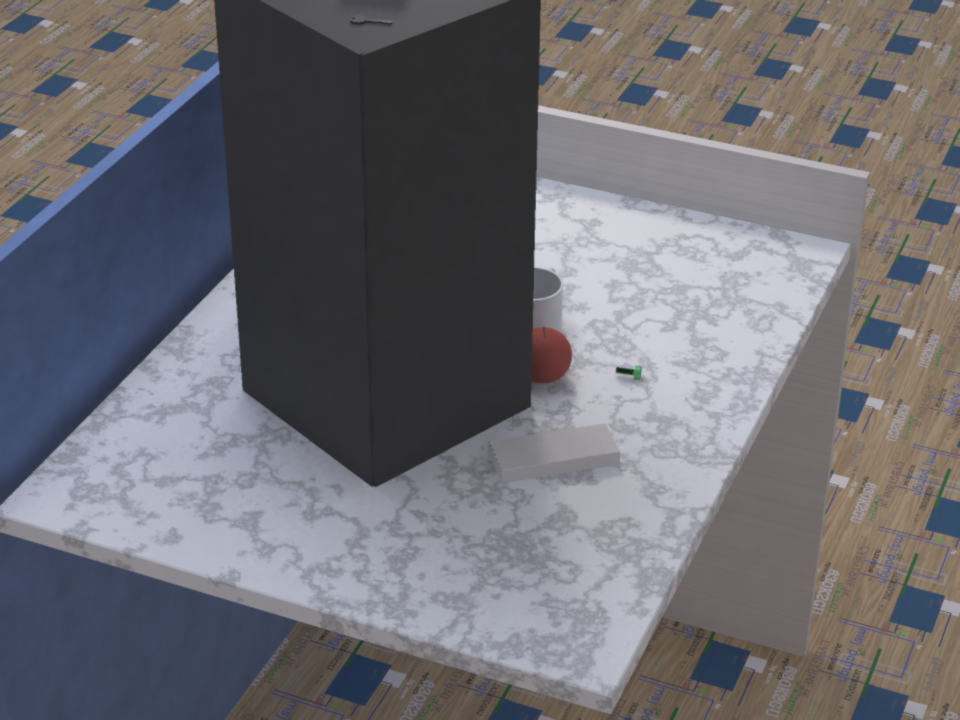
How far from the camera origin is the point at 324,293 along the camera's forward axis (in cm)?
255.6

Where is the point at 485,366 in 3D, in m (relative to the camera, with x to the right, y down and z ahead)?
(0.007, 0.008, 2.691)

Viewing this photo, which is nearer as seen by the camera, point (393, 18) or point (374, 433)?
point (393, 18)

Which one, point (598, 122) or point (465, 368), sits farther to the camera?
point (598, 122)

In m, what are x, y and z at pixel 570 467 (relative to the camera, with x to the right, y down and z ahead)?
(0.117, 0.139, 2.672)

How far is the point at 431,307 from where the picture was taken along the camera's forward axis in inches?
101.07

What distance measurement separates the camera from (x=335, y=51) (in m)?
2.334

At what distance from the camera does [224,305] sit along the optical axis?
2997 mm

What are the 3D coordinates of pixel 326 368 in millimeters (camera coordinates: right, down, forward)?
(-195, 11, 2623)

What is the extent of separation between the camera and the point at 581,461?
267.1cm

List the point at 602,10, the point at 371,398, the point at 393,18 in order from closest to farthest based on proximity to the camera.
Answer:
the point at 393,18 < the point at 371,398 < the point at 602,10

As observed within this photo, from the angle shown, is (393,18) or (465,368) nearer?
(393,18)

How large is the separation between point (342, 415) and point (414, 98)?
461 mm

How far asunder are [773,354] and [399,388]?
600 mm

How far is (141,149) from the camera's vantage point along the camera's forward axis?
2.783 metres

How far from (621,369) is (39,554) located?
0.829 m

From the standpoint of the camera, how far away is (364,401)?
8.469 ft

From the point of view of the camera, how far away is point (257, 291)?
268.5cm

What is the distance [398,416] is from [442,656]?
34.7 centimetres

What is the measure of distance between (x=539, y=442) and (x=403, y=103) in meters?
0.539

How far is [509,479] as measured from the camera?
265.7 cm

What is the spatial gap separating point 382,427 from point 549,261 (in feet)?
1.946

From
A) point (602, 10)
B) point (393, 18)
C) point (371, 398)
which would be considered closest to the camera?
point (393, 18)
